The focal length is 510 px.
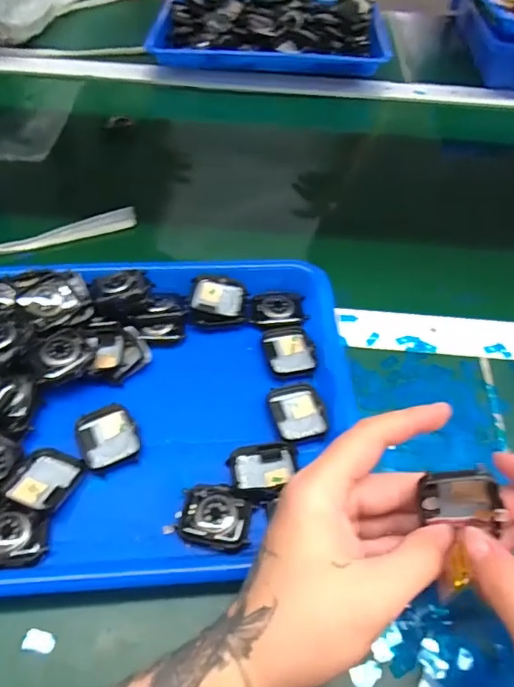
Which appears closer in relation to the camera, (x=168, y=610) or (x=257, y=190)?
(x=168, y=610)

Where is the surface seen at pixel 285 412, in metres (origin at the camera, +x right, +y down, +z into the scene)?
(0.021, 0.050, 0.373)

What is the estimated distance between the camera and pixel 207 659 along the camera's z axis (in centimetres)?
21.5

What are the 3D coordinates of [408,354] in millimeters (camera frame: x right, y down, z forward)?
(123, 9, 416)

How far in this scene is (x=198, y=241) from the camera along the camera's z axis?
1.07 m

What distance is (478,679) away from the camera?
281mm

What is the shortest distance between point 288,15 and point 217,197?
376mm

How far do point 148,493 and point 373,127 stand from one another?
81.3cm

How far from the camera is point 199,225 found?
1053mm

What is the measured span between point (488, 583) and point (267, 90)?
672 mm

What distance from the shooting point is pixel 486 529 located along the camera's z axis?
24.7cm

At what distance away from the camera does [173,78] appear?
68.6 cm

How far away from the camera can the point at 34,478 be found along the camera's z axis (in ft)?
1.09

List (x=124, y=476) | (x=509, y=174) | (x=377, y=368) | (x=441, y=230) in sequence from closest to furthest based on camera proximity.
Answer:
(x=124, y=476)
(x=377, y=368)
(x=509, y=174)
(x=441, y=230)

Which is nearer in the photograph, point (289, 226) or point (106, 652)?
point (106, 652)

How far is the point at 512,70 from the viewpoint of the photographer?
0.66 meters

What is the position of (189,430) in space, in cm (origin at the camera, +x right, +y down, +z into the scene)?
(-4.7, 6.1, 36.3)

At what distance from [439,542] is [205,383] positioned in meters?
0.20

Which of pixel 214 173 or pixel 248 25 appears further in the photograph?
pixel 214 173

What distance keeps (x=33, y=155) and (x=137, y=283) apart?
0.56m

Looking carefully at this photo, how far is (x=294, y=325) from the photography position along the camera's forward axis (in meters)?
0.42

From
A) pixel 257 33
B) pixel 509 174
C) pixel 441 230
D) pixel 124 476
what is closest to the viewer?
pixel 124 476

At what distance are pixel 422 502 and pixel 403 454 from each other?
0.385ft
